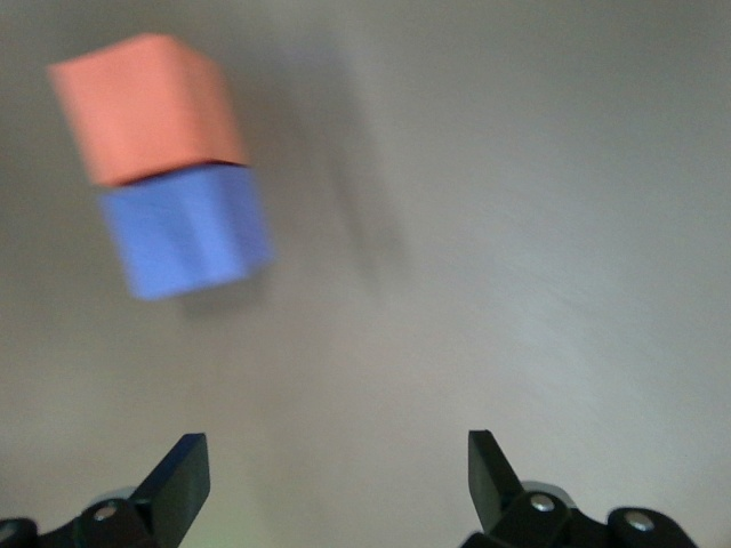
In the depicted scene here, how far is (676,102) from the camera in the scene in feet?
0.805

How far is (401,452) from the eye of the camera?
317 millimetres

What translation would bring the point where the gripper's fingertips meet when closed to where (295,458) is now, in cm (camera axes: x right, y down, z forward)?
(-4.3, 7.5, 16.2)

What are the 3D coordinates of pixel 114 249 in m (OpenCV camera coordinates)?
(-0.174, -0.018, 0.302)

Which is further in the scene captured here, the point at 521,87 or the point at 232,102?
the point at 232,102

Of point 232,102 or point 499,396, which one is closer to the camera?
point 232,102

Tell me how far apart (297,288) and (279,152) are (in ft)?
0.290

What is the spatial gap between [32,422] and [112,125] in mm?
262

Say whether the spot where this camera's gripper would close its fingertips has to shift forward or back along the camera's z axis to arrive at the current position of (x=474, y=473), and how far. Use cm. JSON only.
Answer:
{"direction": "back", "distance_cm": 2.5}

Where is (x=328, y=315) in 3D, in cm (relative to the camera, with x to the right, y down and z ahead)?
(-2.7, 2.7, 29.8)

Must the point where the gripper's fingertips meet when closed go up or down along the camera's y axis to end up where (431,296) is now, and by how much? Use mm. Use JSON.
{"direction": "up", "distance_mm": 46}

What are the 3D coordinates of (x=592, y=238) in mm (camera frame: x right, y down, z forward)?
(137, -23, 269)

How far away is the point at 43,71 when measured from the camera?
280 mm

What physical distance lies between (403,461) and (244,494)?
0.127 m

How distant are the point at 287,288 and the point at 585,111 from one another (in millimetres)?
211

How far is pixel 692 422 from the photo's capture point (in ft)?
0.953

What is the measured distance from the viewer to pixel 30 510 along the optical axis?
1.191 feet

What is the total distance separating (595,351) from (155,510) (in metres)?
0.267

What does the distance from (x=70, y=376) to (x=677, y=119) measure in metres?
0.439

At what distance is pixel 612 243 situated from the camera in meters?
0.269

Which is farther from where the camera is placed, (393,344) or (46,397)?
(46,397)

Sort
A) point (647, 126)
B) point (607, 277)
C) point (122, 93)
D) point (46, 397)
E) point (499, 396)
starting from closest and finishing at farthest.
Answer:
point (122, 93)
point (647, 126)
point (607, 277)
point (499, 396)
point (46, 397)

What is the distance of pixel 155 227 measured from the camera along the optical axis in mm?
232

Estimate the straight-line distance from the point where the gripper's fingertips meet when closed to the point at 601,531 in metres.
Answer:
0.090

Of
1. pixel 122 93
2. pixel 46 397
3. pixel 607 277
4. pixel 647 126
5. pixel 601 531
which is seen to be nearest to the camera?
pixel 601 531

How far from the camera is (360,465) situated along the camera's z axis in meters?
0.322

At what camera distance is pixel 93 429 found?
13.33 inches
